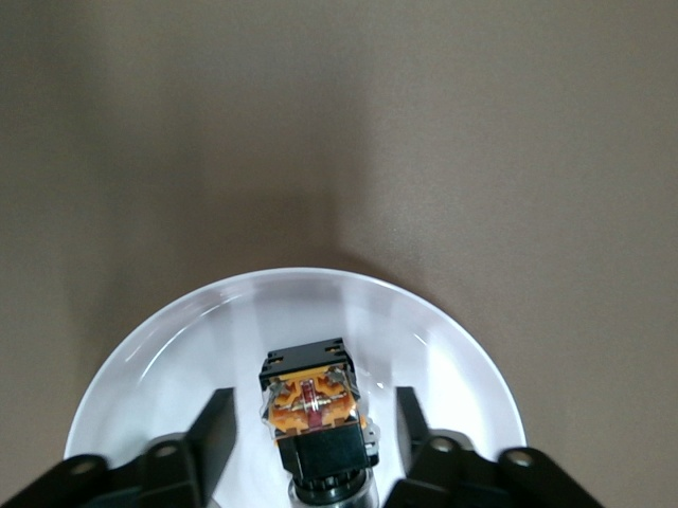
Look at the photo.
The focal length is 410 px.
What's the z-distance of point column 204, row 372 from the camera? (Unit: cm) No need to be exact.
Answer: About 17 centimetres from the camera.
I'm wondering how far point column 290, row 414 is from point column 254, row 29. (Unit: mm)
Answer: Around 146 millimetres.
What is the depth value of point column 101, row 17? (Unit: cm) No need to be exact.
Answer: Somewhere near 15 centimetres.
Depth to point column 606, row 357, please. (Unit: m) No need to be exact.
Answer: Approximately 0.18 metres.
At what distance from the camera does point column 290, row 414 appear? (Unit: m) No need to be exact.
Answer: Looks like 0.15 metres.
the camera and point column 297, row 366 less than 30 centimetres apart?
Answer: yes
